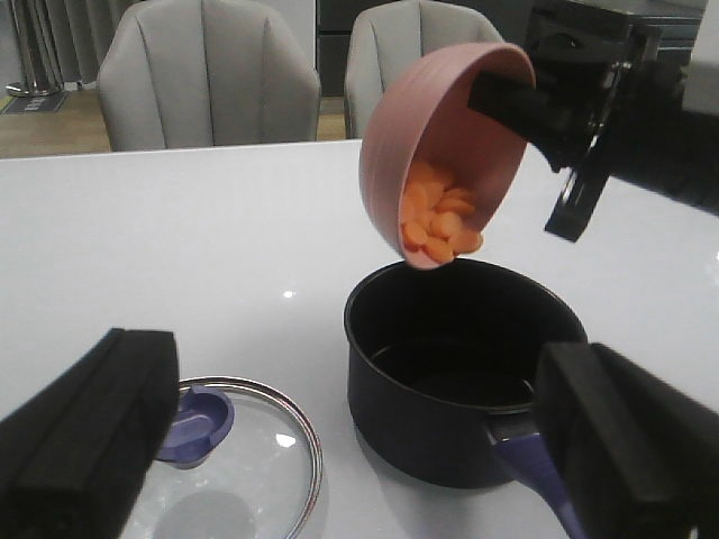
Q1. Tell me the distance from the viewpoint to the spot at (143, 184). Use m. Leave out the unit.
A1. 0.752

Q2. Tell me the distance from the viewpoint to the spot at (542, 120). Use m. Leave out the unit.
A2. 0.306

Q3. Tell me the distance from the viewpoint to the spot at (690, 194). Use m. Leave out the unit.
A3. 0.294

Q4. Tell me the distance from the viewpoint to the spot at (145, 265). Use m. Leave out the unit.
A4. 0.589

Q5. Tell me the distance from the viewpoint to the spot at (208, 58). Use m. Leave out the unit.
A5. 1.243

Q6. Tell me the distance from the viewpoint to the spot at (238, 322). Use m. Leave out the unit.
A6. 0.514

